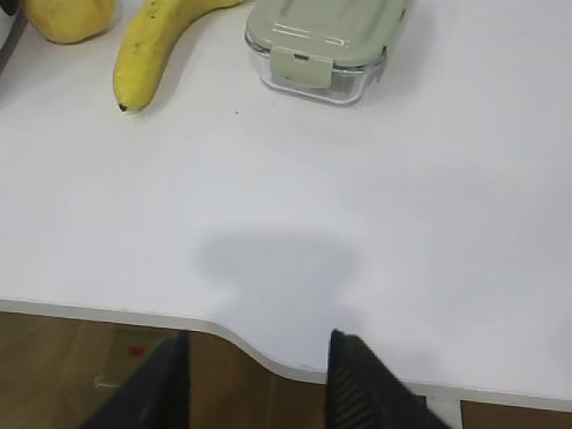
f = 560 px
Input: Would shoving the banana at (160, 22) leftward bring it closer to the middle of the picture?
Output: no
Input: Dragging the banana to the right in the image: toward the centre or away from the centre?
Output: toward the centre
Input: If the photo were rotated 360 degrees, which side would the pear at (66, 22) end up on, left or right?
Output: left
